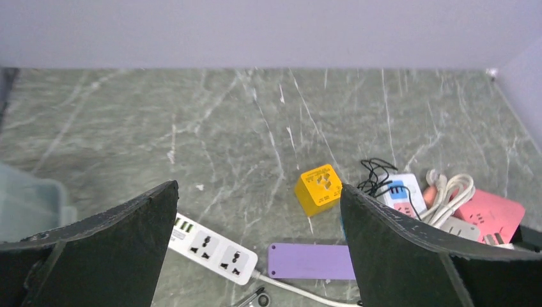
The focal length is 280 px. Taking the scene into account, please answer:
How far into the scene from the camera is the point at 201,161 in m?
0.494

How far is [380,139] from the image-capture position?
583mm

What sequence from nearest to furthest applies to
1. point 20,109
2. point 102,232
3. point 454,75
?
point 102,232 < point 20,109 < point 454,75

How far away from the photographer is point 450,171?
577mm

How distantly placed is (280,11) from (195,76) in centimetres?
21.4

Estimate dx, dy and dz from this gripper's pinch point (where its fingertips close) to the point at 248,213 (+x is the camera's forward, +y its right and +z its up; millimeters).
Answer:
(317, -30, -80)

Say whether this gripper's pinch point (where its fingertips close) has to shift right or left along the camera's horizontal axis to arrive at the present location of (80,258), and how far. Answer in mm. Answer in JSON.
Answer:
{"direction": "left", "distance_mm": 44}

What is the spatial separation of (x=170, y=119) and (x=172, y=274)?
0.902 ft

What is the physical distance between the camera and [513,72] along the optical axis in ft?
2.430

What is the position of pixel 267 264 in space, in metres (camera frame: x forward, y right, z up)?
(0.434, -0.004, -0.172)

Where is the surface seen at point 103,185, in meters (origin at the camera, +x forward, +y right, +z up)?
(0.447, -0.272, -0.050)

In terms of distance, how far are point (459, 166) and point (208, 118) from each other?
1.771 ft

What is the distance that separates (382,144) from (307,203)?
23.6 cm

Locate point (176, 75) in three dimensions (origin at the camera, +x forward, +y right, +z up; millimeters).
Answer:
(572, -196, 166)

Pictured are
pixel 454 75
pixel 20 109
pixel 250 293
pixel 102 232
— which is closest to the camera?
pixel 102 232

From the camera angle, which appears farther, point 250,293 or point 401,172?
point 401,172

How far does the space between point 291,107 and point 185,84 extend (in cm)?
22.3

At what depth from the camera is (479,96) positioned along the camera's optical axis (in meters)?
0.702

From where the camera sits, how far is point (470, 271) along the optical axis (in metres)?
0.052

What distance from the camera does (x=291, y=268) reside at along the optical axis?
40.7 centimetres

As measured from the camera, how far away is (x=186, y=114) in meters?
0.533

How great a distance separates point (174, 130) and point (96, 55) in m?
0.219

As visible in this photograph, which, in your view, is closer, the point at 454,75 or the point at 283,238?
the point at 283,238

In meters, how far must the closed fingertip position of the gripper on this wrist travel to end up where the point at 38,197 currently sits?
0.287

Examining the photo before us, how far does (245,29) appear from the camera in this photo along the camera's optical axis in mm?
536

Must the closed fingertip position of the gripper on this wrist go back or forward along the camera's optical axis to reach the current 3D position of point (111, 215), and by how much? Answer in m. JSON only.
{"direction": "back", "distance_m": 0.053}

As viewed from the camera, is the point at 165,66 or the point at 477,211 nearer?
the point at 477,211
